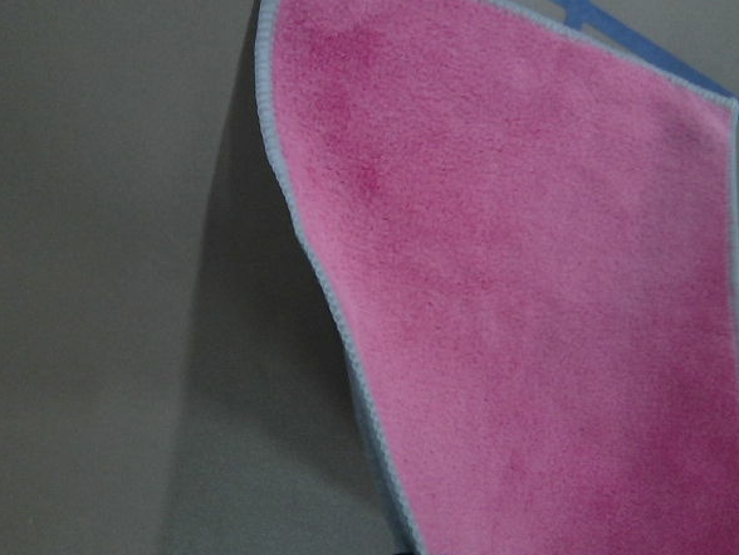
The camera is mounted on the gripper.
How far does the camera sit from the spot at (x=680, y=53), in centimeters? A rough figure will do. around 29 cm
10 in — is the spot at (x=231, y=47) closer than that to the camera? yes
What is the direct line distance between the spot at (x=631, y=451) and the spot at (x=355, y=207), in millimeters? around 177 mm
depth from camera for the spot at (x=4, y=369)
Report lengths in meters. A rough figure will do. around 0.19 m
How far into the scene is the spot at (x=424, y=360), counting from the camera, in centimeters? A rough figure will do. around 23 cm
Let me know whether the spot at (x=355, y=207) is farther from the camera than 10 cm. yes
